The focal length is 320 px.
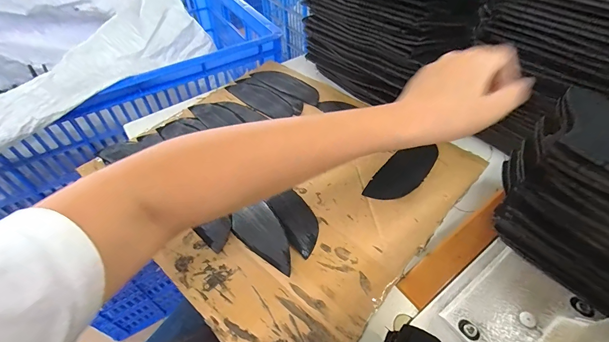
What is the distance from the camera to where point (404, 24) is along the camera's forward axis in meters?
0.376

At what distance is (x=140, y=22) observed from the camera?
583 millimetres

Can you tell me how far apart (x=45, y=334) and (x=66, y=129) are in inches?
17.85

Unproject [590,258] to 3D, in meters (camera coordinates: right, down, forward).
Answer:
(0.209, 0.063, 0.229)

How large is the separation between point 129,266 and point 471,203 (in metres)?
0.351

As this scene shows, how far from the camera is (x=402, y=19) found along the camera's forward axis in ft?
1.230

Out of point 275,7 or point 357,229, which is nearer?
point 357,229

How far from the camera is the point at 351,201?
1.204 feet

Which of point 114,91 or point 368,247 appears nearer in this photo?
point 368,247

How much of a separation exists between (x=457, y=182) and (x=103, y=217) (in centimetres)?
35.6

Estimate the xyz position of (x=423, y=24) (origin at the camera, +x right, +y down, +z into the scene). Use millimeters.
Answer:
(139, -170, 367)

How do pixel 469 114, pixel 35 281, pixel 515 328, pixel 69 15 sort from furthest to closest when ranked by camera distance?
pixel 69 15 > pixel 515 328 > pixel 469 114 > pixel 35 281

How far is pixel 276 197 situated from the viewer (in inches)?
13.89

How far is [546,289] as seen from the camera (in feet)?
0.896

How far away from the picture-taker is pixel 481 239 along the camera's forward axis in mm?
320

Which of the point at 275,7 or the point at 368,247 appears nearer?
the point at 368,247

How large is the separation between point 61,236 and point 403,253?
0.928 ft

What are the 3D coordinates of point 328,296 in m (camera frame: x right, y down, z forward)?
(0.023, 0.119, 0.297)

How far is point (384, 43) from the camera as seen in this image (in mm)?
406

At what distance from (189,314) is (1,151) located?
36.0 cm

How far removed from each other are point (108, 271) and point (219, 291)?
0.395 feet

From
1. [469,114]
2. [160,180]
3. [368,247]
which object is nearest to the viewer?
[160,180]

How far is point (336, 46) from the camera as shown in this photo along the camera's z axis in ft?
1.559
